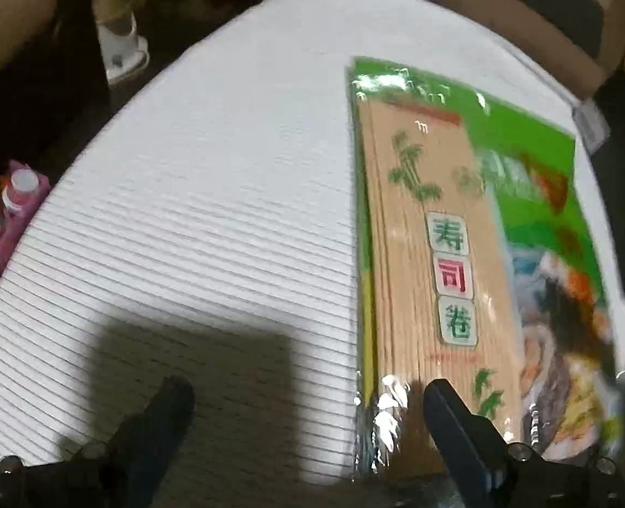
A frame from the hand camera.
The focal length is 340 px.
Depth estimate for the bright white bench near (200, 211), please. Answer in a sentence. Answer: In camera coordinates, the bright white bench near (200, 211) has a depth of 14.5 cm.
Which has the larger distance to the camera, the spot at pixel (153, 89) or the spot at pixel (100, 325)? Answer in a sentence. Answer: For the spot at pixel (153, 89) versus the spot at pixel (100, 325), the deeper object is the spot at pixel (153, 89).
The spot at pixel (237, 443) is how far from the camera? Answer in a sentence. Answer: The z-distance from the camera to the spot at pixel (237, 443) is 10.5 cm.
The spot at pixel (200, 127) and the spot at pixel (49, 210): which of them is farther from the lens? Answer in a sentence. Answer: In terms of distance to the camera, between the spot at pixel (200, 127) and the spot at pixel (49, 210) the larger belongs to the spot at pixel (200, 127).
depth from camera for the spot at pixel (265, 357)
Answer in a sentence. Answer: Measured from the camera, the spot at pixel (265, 357) is 12.1 cm away.
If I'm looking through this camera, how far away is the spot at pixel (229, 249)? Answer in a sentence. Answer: Judging by eye, the spot at pixel (229, 249) is 13.9 cm from the camera.
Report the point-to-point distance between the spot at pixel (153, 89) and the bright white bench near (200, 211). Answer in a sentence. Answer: The vector from the spot at pixel (153, 89) to the bright white bench near (200, 211) has a length of 10.5 cm.
